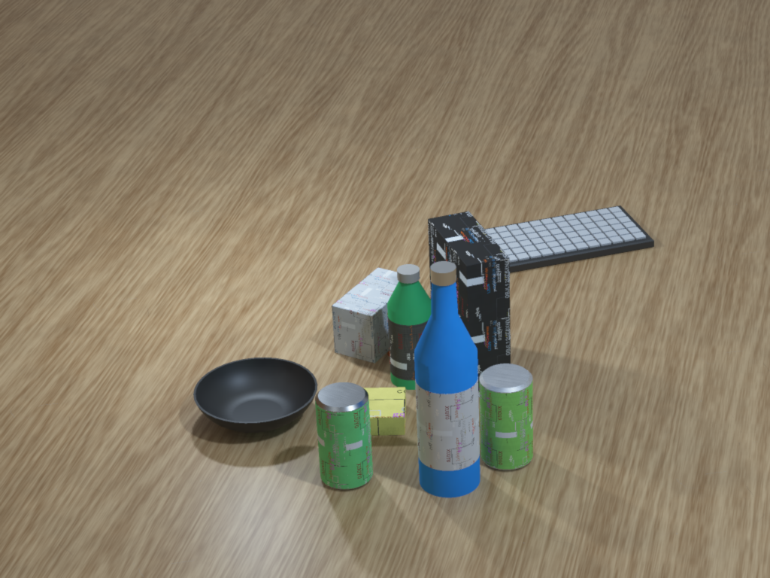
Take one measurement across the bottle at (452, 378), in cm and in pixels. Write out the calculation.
Physical span ≈ 7.5 cm
Endpoints: (415, 380), (477, 378)
Span in the image = sqrt((477 - 415)^2 + (380 - 378)^2) = 62 px
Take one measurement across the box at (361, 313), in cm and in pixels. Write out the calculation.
Physical span ≈ 7.7 cm
Endpoints: (332, 309), (387, 317)
Span in the image = sqrt((387 - 332)^2 + (317 - 309)^2) = 56 px
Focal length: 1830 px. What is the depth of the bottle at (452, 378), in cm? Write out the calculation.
Distance from the camera = focal length * physical span / span in the image = 1830 * 7.5 / 62 = 221.4 cm
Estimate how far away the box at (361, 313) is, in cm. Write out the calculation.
Distance from the camera = focal length * physical span / span in the image = 1830 * 7.7 / 56 = 251.6 cm
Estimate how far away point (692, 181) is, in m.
3.001
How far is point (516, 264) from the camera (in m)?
2.746
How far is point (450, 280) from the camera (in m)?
2.130
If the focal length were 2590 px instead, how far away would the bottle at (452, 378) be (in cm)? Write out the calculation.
Distance from the camera = focal length * physical span / span in the image = 2590 * 7.5 / 62 = 313.3 cm
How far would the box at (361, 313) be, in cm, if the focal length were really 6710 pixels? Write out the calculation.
Distance from the camera = focal length * physical span / span in the image = 6710 * 7.7 / 56 = 922.6 cm
